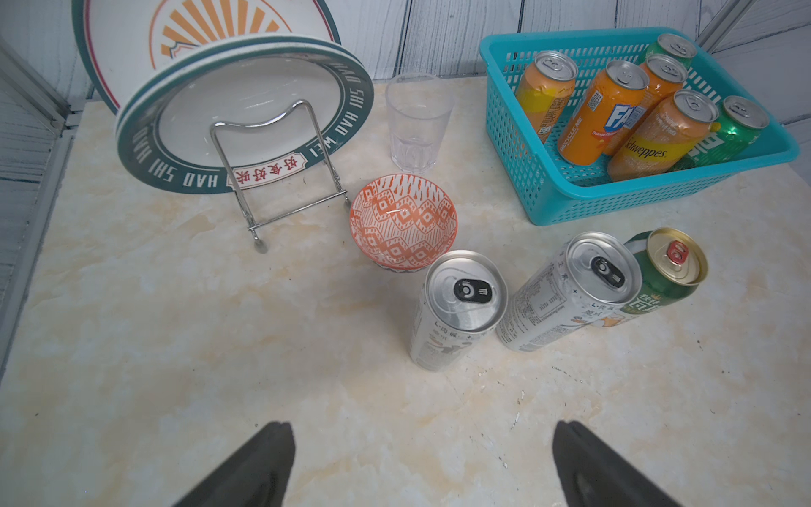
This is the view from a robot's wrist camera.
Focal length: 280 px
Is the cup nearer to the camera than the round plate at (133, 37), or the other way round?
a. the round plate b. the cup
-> a. the round plate
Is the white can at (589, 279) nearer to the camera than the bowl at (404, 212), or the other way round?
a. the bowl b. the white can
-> b. the white can
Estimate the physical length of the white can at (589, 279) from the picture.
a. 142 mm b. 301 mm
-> a. 142 mm
